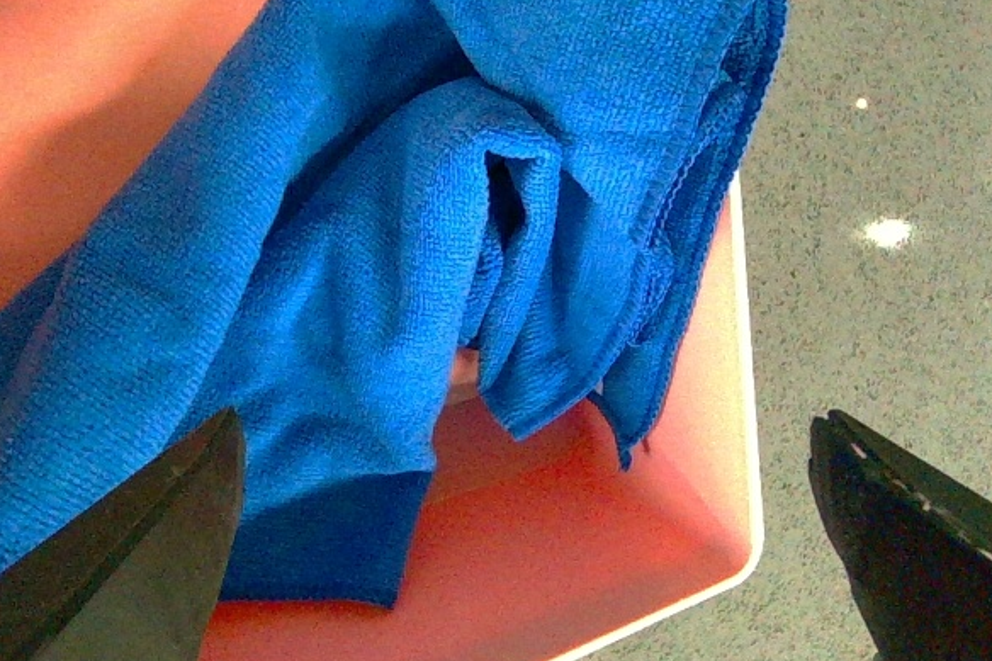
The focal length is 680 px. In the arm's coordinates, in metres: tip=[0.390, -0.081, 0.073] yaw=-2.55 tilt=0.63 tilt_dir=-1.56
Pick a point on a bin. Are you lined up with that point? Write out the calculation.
Bin: pixel (597, 542)
Spot straight below the gripper: (351, 347)
Gap right in the picture ≈ 0.086 m
Gap up in the picture ≈ -0.069 m
Picture right, in the arm's axes = (cos(yaw), sin(yaw)) = (cos(-2.55), sin(-2.55)) = (-0.830, -0.558)
Picture up, in the arm's axes = (-sin(yaw), cos(yaw)) = (0.558, -0.830)
Move = gap right · picture right + gap up · picture up = 0.086 · (-0.830, -0.558) + (-0.069) · (0.558, -0.830) = (-0.110, 0.009) m
New position = tip + move = (0.390, -0.081) + (-0.110, 0.009) = (0.280, -0.072) m
Distance to move = √((-0.110)² + 0.009²) = 0.110 m
Lined up (within 0.02 m)? 0.110 ≥ 0.02, so no
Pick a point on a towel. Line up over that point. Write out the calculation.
Towel: pixel (411, 271)
Spot straight below the gripper: (351, 347)
Gap right in the picture ≈ 0.012 m
Gap up in the picture ≈ 0.023 m
Picture right, in the arm's axes = (cos(yaw), sin(yaw)) = (cos(-2.55), sin(-2.55)) = (-0.830, -0.558)
Picture up, in the arm's axes = (-sin(yaw), cos(yaw)) = (0.558, -0.830)
Move = gap right · picture right + gap up · picture up = 0.012 · (-0.830, -0.558) + 0.023 · (0.558, -0.830) = (0.003, -0.026) m
New position = tip + move = (0.390, -0.081) + (0.003, -0.026) = (0.393, -0.107) m
Distance to move = √(0.003² + (-0.026)²) = 0.026 m
Lined up to begin with (within 0.02 m)? 0.026 ≥ 0.02, so no
